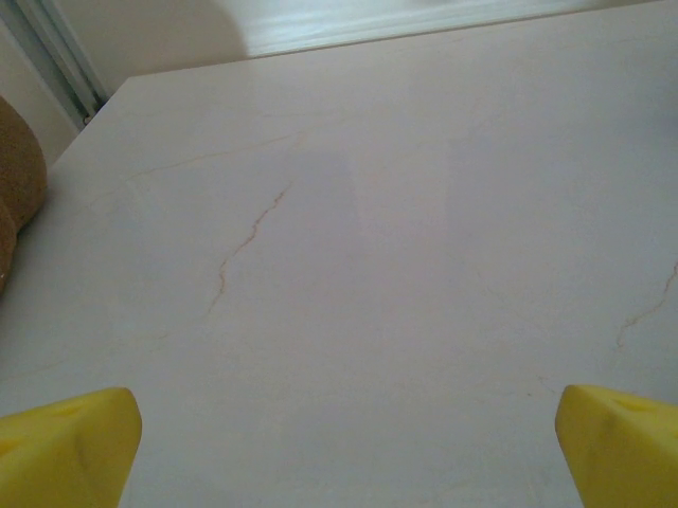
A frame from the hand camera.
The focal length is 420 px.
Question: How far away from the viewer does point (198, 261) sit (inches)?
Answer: Estimated at 9.2 inches.

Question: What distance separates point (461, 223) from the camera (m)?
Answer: Around 0.221 meters.

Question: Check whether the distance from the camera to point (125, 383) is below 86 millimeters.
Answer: No

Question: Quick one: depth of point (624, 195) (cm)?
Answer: Looks like 21.6 centimeters.

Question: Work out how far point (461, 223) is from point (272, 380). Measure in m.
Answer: Straight line: 0.125 meters.

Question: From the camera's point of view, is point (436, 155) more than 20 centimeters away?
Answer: Yes

